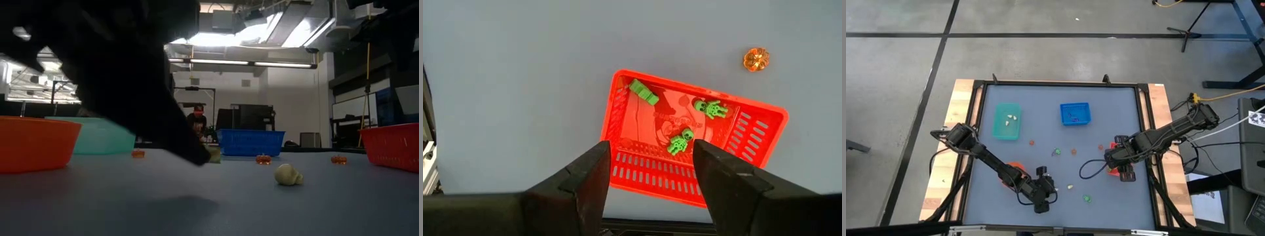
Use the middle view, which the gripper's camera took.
the orange pumpkin seen at (756, 60) depth (from camera) (centimeters)	20.8
the red tray seen at (627, 131) depth (from camera) (centimeters)	24.4
the spot at pixel (532, 213) depth (from camera) (centimeters)	3.6
the spot at pixel (748, 187) depth (from camera) (centimeters)	6.5
the spot at pixel (652, 185) depth (from camera) (centimeters)	21.4
the spot at pixel (819, 185) depth (from camera) (centimeters)	25.2
the spot at pixel (734, 146) camera depth (centimeters)	22.7
